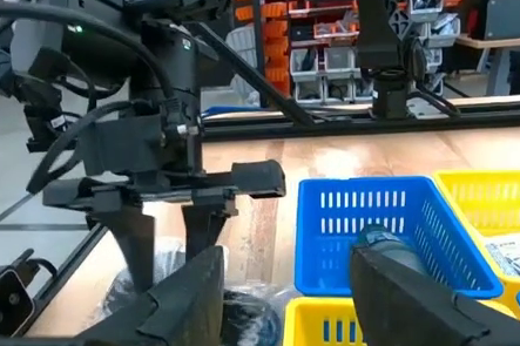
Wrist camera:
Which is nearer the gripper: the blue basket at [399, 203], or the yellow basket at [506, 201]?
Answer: Of the blue basket at [399, 203] and the yellow basket at [506, 201], the one closer to the gripper's fingertips is the blue basket.
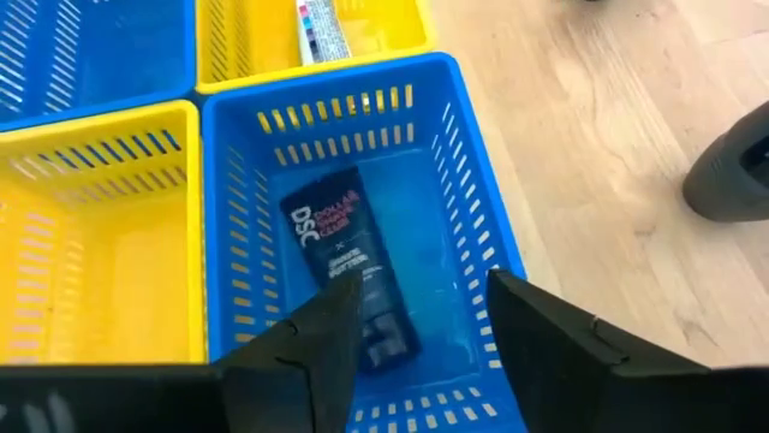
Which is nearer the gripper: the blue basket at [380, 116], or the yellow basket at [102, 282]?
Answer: Of the blue basket at [380, 116] and the yellow basket at [102, 282], the one closer to the gripper's fingertips is the blue basket.
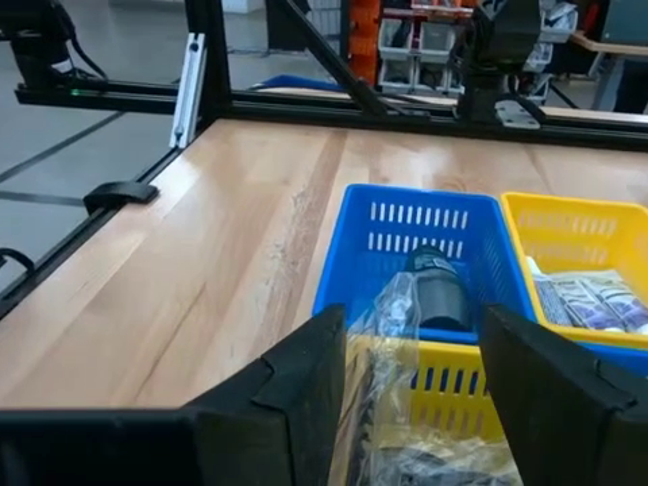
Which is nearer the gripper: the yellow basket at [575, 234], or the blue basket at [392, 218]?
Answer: Of the yellow basket at [575, 234] and the blue basket at [392, 218], the one closer to the gripper's fingertips is the blue basket.
